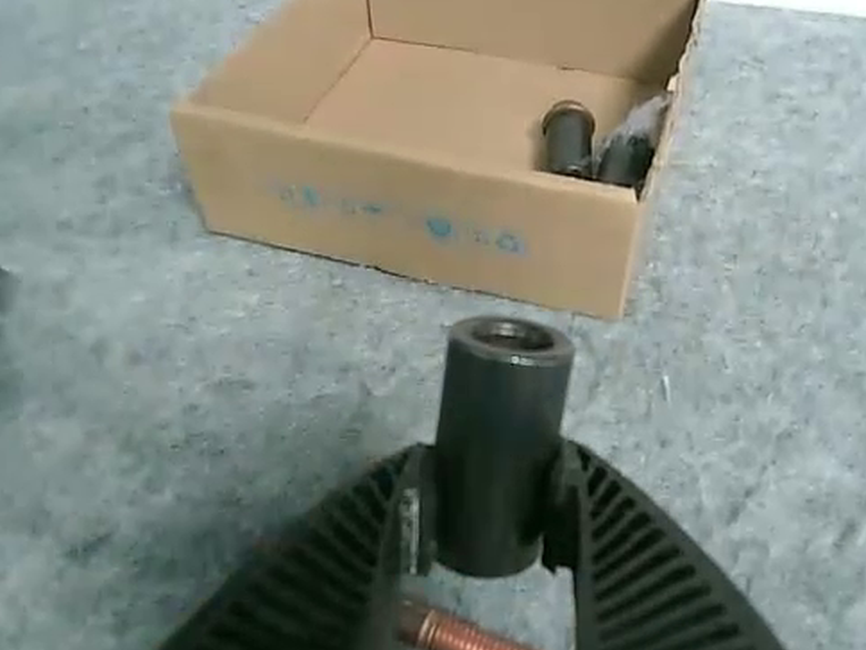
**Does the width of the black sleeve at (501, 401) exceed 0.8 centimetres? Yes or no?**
Yes.

